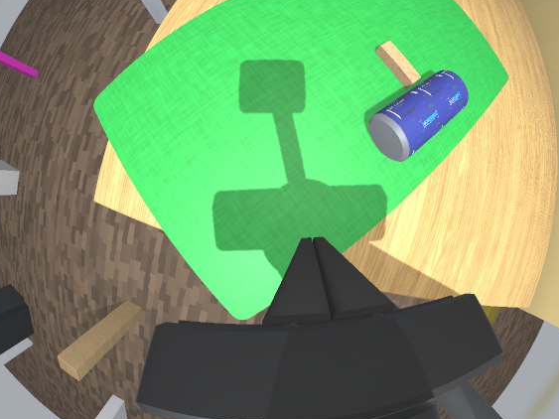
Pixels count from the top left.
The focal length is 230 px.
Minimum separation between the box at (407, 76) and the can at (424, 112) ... 0.6 cm
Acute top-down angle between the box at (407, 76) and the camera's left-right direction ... 52°
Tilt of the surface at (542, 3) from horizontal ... 90°
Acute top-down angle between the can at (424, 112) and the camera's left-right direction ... 35°
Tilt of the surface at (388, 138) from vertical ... 0°
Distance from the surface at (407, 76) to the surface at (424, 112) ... 7.0 cm
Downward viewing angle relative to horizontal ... 85°
